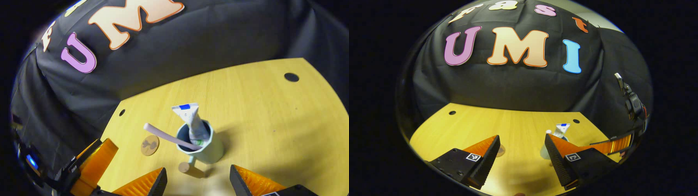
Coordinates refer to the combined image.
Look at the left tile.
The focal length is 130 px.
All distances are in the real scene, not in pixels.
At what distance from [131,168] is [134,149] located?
9.1 cm

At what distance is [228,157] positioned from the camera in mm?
233

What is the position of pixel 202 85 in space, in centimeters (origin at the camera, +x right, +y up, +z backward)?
(11.3, 6.0, -50.5)

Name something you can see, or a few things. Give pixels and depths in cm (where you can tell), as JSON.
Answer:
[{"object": "toothbrush", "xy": [169, 137]}, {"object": "toothpaste tube", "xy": [192, 123], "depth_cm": 20.9}, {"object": "pale cup", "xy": [204, 149], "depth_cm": 18.6}, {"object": "wooden desktop", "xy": [278, 129], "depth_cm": 20.8}, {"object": "black cloth wall", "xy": [188, 44], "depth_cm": 43.9}, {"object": "round coaster", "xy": [150, 145], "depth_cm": 39.7}]

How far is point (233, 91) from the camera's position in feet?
1.273

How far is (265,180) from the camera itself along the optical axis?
0.068 meters

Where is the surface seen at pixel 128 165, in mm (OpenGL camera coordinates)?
(-185, -269, -377)

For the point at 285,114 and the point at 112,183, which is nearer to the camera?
the point at 285,114

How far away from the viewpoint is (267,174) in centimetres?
15.0

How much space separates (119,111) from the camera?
2.472ft

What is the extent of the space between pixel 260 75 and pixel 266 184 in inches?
17.11

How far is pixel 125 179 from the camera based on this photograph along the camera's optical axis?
33.0 centimetres

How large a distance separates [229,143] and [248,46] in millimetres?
401

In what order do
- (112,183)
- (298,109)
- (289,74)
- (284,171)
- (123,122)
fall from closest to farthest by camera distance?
(284,171) → (298,109) → (289,74) → (112,183) → (123,122)

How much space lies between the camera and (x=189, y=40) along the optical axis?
16.81 inches

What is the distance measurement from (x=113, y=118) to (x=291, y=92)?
2.925 feet

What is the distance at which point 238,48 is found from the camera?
15.67 inches

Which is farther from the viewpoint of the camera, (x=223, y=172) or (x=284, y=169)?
(x=223, y=172)
